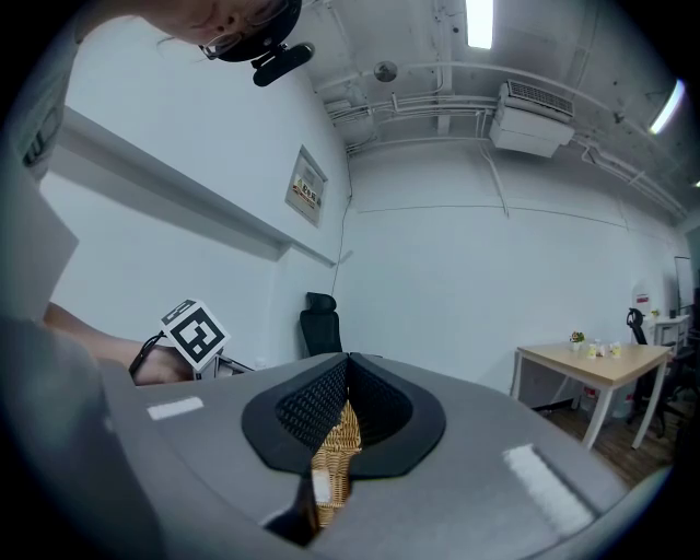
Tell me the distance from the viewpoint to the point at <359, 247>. 1.72m.
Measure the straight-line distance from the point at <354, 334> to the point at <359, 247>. 0.88m.
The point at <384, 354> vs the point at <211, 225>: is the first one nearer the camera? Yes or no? No.
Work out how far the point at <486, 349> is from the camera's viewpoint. 1.09m.
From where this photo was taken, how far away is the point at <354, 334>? 1.53m.
